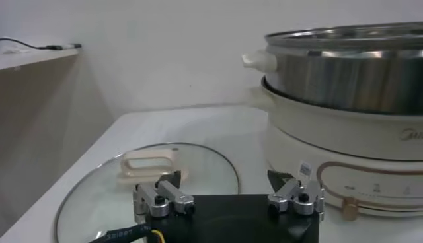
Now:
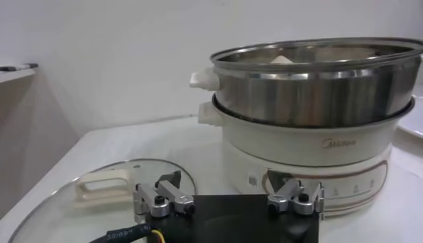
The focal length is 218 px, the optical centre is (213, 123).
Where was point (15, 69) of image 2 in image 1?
[62, 48]
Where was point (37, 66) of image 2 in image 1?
[80, 46]
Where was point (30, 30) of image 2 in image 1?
[77, 10]
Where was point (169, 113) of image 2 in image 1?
[203, 99]
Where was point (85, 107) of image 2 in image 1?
[122, 89]
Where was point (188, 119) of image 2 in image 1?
[223, 106]
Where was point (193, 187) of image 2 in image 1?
[234, 175]
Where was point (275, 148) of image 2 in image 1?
[339, 136]
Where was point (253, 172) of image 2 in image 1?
[307, 161]
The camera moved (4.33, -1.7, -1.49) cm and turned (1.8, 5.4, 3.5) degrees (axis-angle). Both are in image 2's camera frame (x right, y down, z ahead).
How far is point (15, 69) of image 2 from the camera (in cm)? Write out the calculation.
In image 1: (62, 48)
Lens distortion: small
Corrected for the turn = (62, 48) rotated by (-1.8, -5.4, -3.5) degrees = (27, 61)
Parallax in x = 27 − 15 = 12 px
Pixels from centre = 27 − 213 = -186 px
Depth = (focal length × move right − pixels from centre × move ahead) / parallax = (218 × 4.33 − (-186) × (-1.49)) / 12 = (943.94 − 277.14) / 12 = 666.8 / 12 = 55.6 cm
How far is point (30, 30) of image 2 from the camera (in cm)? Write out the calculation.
In image 1: (77, 10)
Lens distortion: small
Corrected for the turn = (77, 10) rotated by (-1.8, -5.4, -3.5) degrees = (42, 21)
Parallax in x = 42 − 30 = 12 px
Pixels from centre = 42 − 213 = -171 px
Depth = (focal length × move right − pixels from centre × move ahead) / parallax = (218 × 4.33 − (-171) × (-1.49)) / 12 = (943.94 − 254.79) / 12 = 689.15 / 12 = 57.4 cm
